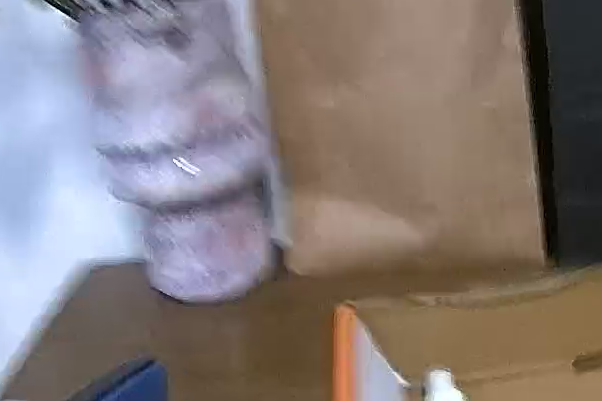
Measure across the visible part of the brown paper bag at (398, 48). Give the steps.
Actual size ≈ 20.6 cm
Opposite edges: (261, 63), (521, 35)
Size in pixels = √((521 − 261)² + (63 − 35)²) = 262 px
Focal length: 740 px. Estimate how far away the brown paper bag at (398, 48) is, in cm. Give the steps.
Depth = focal length × actual size / size in pixels = 740 × 20.6 / 262 = 58.2 cm
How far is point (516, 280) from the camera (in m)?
0.555
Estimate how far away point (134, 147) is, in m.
0.512
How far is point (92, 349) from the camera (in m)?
0.527
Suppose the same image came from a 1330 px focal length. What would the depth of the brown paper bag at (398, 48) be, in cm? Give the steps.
Depth = focal length × actual size / size in pixels = 1330 × 20.6 / 262 = 104.6 cm
